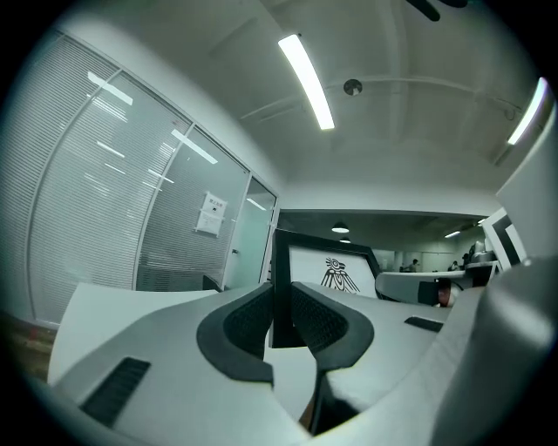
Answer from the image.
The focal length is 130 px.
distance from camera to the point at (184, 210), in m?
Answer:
About 1.349 meters from the camera.
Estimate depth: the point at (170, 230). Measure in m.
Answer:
Its depth is about 1.221 meters.
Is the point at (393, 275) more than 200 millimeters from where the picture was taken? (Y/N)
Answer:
N
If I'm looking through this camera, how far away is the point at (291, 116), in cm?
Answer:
226.0 centimeters from the camera.
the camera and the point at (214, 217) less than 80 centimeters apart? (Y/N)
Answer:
N
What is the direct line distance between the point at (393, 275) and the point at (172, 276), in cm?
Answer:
My estimate is 186.5 centimeters.
